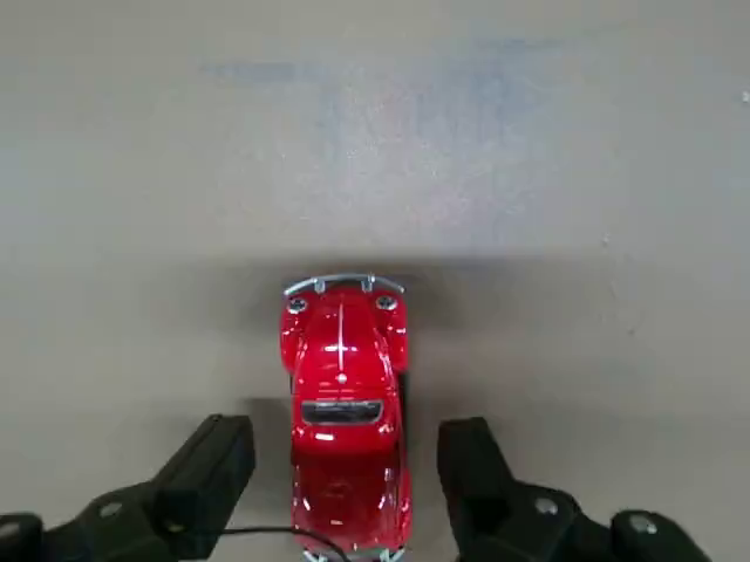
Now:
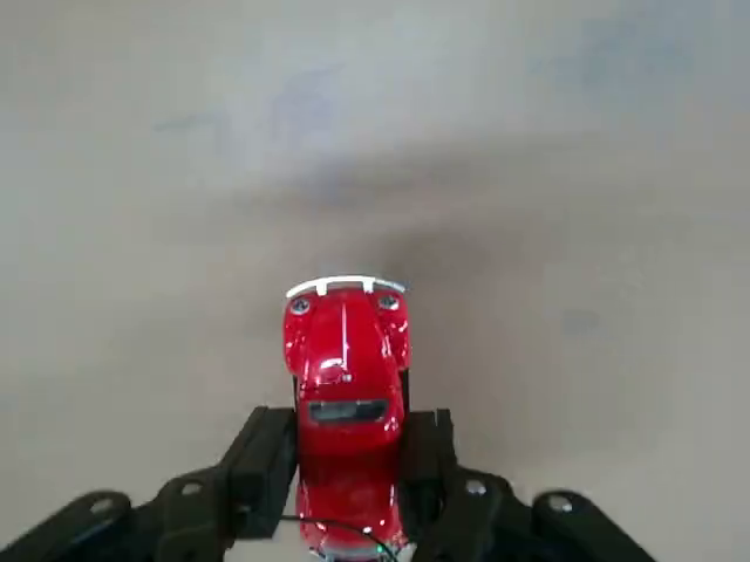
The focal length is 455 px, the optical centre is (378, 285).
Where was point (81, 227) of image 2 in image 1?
[21, 198]
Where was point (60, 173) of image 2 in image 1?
[17, 94]
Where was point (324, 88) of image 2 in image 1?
[540, 65]
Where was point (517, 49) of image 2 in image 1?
out of view
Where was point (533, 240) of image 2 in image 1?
out of view
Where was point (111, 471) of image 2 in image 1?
out of view
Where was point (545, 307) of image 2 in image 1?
out of view
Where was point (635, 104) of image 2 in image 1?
out of view
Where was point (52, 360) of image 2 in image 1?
out of view
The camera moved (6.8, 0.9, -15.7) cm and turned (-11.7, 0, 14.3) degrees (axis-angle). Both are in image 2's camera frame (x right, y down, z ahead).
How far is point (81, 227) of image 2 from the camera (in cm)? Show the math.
In image 1: (21, 198)
Lens distortion: small
Without the rotation = (21, 198) rotated by (11.7, 0, -14.3) degrees = (-16, 195)
Parallax in x = -16 - 81 = -97 px
Pixels from centre = -16 - 378 = -394 px
Depth = (focal length · move right - pixels from centre · move ahead) / parallax = (455 · 6.8 - (-394) · (-15.7)) / (-97) = (3094 - 6185.8) / (-97) = -3091.8 / (-97) = 31.9 cm
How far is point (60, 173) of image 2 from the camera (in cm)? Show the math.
In image 1: (17, 94)
Lens distortion: small
Without the rotation = (17, 94) rotated by (11.7, 0, -14.3) degrees = (-68, 84)
Parallax in x = -68 - 60 = -128 px
Pixels from centre = -68 - 378 = -446 px
Depth = (focal length · move right - pixels from centre · move ahead) / parallax = (455 · 6.8 - (-446) · (-15.7)) / (-128) = (3094 - 7002.2) / (-128) = -3908.2 / (-128) = 30.5 cm
